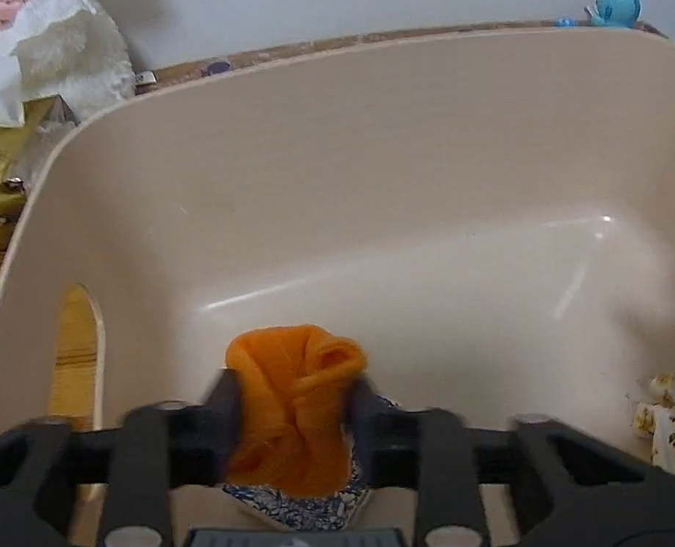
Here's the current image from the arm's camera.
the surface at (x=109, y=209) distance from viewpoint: 0.21 metres
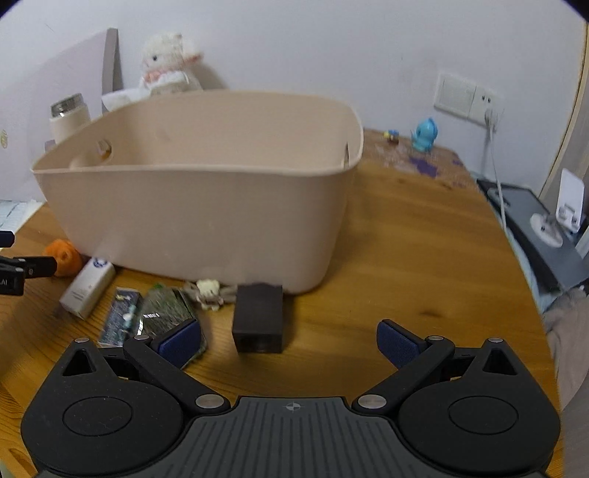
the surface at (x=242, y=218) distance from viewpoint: 0.16 metres
